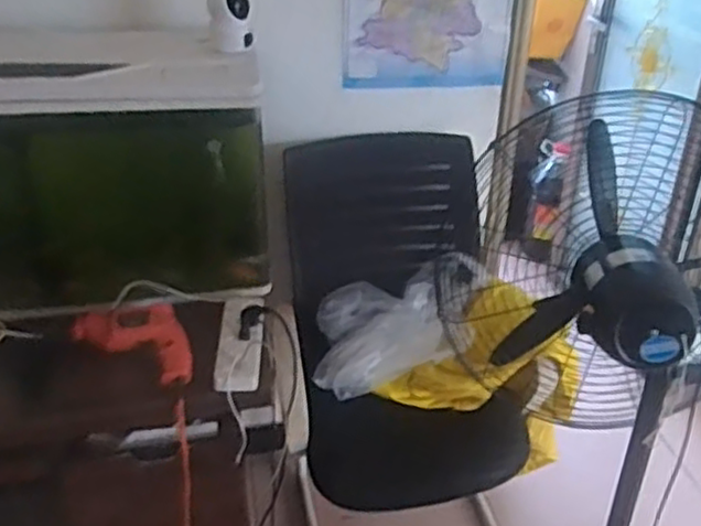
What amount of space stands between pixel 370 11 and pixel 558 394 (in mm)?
891

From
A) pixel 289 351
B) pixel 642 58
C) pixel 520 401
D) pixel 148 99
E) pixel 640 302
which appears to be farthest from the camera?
pixel 642 58

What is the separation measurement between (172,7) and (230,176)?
345 millimetres

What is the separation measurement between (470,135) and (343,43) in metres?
0.358

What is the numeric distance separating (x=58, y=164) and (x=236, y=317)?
0.397m

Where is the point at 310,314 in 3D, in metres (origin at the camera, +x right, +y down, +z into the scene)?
(-0.084, 0.114, 1.692)

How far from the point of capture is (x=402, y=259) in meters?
1.760

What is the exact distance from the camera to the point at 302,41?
1534 millimetres

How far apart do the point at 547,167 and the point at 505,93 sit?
45.69 inches

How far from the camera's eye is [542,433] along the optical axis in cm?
177.3

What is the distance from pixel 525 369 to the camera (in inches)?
63.19

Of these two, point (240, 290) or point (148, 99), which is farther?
point (240, 290)

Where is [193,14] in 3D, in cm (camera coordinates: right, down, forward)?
(-29.2, -47.0, 146.5)

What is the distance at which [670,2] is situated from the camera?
6.801 ft

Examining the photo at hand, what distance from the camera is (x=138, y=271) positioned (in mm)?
1459

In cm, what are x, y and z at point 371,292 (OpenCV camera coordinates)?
(5.2, 6.7, 170.8)

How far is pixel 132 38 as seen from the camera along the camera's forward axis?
1.461 metres

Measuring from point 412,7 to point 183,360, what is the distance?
2.733 feet

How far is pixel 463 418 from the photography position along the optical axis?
1.625m

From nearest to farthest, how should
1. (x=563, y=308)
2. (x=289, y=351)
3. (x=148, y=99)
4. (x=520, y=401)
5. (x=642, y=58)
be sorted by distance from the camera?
(x=563, y=308)
(x=148, y=99)
(x=289, y=351)
(x=520, y=401)
(x=642, y=58)

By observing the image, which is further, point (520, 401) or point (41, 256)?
point (520, 401)

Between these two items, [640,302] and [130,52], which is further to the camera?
[130,52]

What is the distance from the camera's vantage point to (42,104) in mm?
1291
